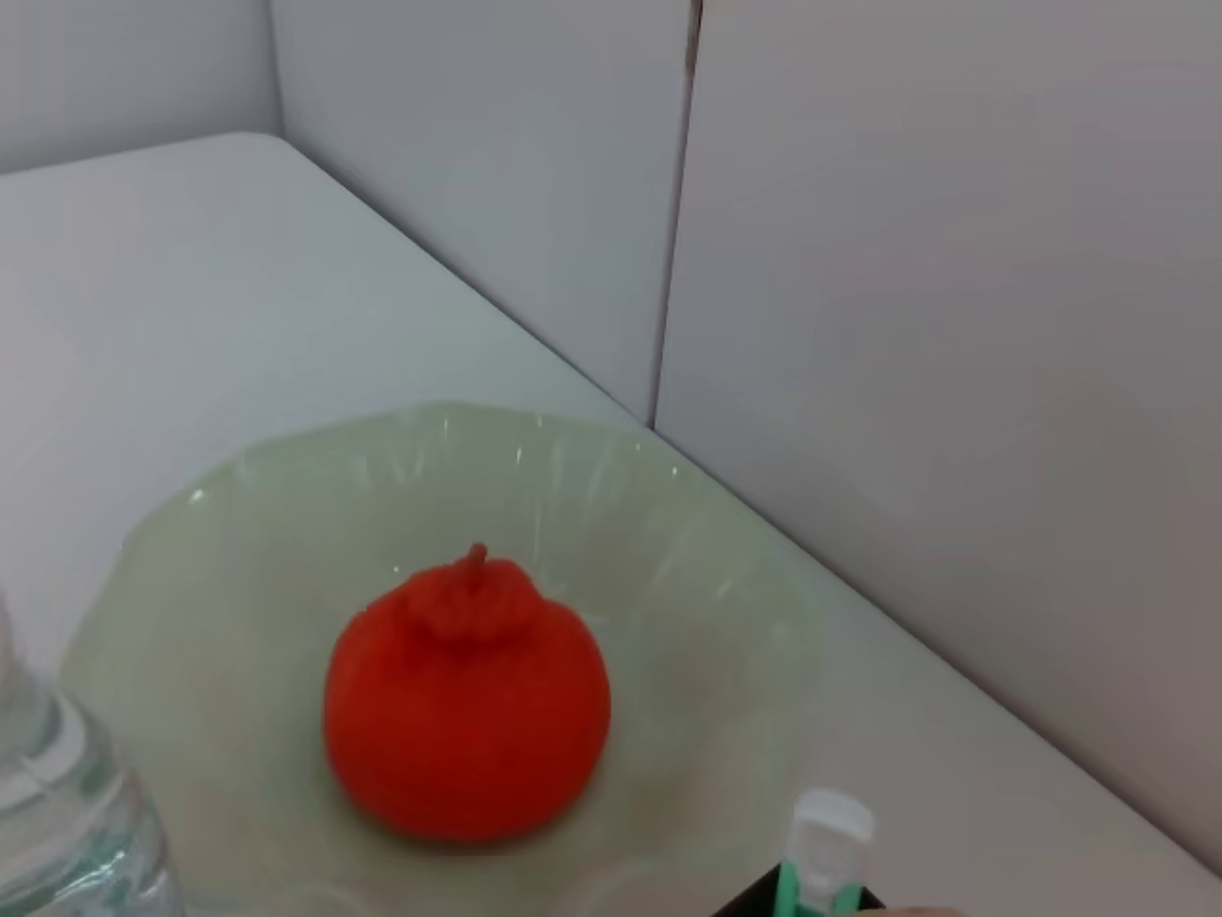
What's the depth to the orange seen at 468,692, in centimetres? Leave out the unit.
32.8
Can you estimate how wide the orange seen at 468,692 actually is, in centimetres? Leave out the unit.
8.3
